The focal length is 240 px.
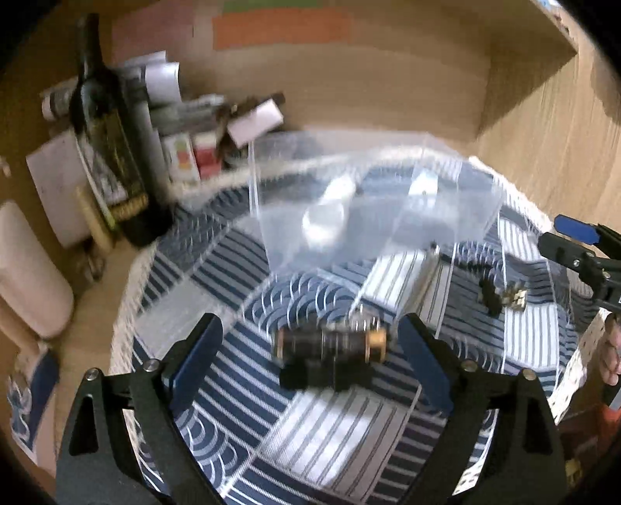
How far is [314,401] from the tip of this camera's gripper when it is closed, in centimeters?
6.3

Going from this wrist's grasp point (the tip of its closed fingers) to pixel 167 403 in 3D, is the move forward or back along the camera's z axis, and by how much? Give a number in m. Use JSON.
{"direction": "back", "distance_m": 0.076}

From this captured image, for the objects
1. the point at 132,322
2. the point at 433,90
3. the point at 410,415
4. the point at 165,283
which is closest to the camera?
the point at 410,415

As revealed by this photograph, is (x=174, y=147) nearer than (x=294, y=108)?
Yes

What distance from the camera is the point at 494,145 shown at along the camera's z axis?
34.9 cm

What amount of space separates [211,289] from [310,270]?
89 millimetres

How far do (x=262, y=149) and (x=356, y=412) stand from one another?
28.1cm

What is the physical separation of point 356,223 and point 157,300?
184 mm

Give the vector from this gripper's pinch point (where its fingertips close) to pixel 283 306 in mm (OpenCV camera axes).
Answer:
(-21, 8, 53)

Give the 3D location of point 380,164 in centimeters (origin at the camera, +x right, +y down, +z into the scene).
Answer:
(11.3, -14.1, 35.5)

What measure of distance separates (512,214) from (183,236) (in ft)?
1.563

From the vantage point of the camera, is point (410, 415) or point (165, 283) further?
point (165, 283)

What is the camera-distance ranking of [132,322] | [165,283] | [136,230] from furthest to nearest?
[136,230] > [165,283] > [132,322]

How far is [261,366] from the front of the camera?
0.150 m

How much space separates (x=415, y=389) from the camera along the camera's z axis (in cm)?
13.4

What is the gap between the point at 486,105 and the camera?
1.083 feet

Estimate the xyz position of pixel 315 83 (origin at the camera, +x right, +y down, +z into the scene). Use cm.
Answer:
(0.8, -26.4, 30.8)

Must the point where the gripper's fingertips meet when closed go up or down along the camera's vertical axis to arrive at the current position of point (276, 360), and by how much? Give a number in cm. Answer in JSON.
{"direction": "down", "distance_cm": 4.1}

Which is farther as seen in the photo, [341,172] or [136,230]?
[341,172]

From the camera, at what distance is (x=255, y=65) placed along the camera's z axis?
0.887ft

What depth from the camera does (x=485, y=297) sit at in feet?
0.599

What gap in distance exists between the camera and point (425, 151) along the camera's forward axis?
305 mm

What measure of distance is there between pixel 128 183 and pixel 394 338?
284mm

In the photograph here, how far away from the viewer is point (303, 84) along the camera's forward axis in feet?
1.003

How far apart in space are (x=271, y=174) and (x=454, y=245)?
240mm

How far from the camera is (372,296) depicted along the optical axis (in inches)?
7.54

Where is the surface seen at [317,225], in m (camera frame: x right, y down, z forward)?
(0.005, -0.019, 0.168)
